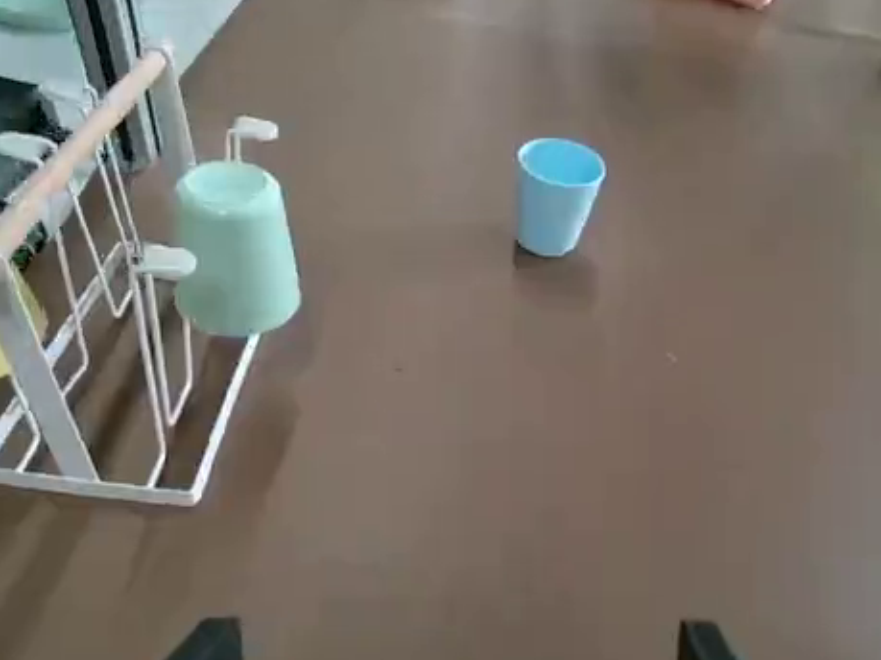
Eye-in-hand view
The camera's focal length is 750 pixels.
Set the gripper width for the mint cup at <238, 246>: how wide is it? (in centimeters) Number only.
5.8
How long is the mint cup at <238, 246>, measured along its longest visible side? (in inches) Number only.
4.0
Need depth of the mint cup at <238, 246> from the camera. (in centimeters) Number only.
41.3
